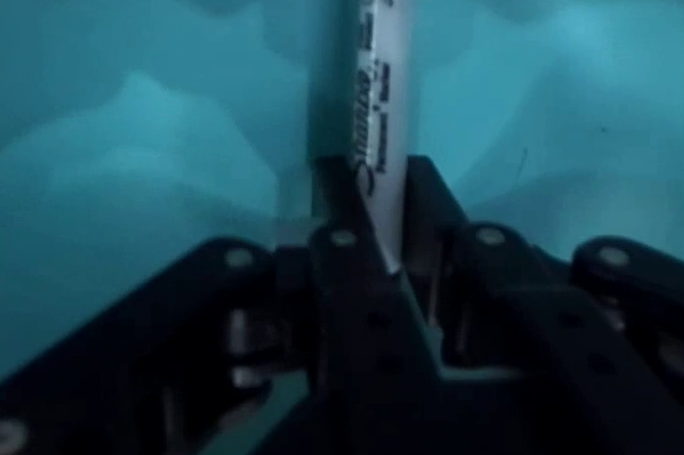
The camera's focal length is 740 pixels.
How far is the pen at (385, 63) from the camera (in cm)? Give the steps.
True size ≈ 1.0 cm
Opposite edges: (356, 62), (407, 65)
Apparent size = √((407 - 356)² + (65 - 62)²) = 51 px
Depth = focal length · true size / apparent size = 740 · 1.0 / 51 = 14.5 cm
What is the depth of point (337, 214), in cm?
13.8
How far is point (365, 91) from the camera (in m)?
0.151
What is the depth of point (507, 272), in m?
0.116
